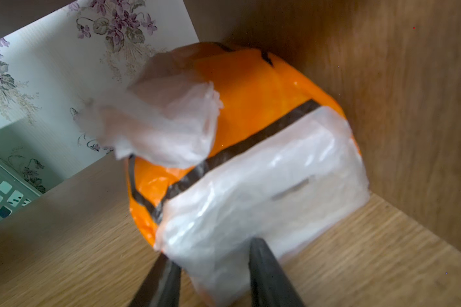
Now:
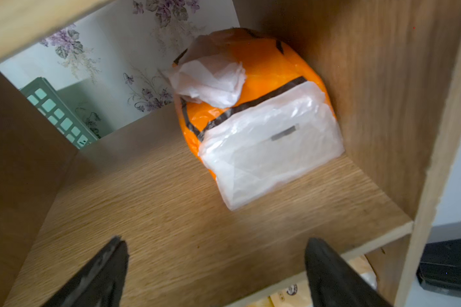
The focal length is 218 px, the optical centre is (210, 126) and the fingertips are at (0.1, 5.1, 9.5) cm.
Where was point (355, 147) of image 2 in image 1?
[393, 182]
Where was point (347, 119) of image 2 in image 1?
[378, 144]
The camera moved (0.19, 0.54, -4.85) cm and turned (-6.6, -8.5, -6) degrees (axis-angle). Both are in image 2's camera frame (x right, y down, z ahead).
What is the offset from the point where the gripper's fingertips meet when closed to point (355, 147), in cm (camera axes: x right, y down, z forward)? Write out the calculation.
Match in image 1: (393, 182)
Lens distortion: small
With the camera's turn undone = (393, 182) rotated by (6.6, 8.5, 6) degrees = (442, 185)
Disparity in x = 442 - 355 = 87 px
Pixels from centre = 442 - 210 = 232 px
Depth = (focal length × move right - pixels from centre × move ahead) / disparity = (218 × 0.19 - 232 × (-4.85)) / 87 = (41.42 - (-1125.2)) / 87 = 1166.62 / 87 = 13.4 cm
Right of the camera = (x - centre x) × depth / focal length = (355 - 210) × 13.4 / 218 = 8.9 cm
Down from the camera = (y - centre y) × depth / focal length = (147 - 126) × 13.4 / 218 = 1.3 cm
Offset = (right, down, depth) - fingertips = (8.9, 1.3, 13.4) - (0.1, 5.1, 9.5) = (8.8, -3.8, 3.9) cm
Is that point where the fingertips would close? no
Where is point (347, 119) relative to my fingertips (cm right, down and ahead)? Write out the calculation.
Match in image 1: (378, 144)
Lens distortion: small
With the camera's turn undone = (378, 144) rotated by (6.6, 8.5, 6) degrees = (433, 141)
Disparity in x = 433 - 347 = 86 px
Pixels from centre = 433 - 210 = 223 px
Depth = (focal length × move right - pixels from centre × move ahead) / disparity = (218 × 0.19 - 223 × (-4.85)) / 86 = (41.42 - (-1081.55)) / 86 = 1122.97 / 86 = 13.1 cm
Right of the camera = (x - centre x) × depth / focal length = (347 - 210) × 13.1 / 218 = 8.2 cm
Down from the camera = (y - centre y) × depth / focal length = (119 - 126) × 13.1 / 218 = -0.4 cm
Offset = (right, down, depth) - fingertips = (8.2, -0.4, 13.1) - (0.1, 5.1, 9.5) = (8.1, -5.5, 3.6) cm
Is that point where the fingertips would close? no
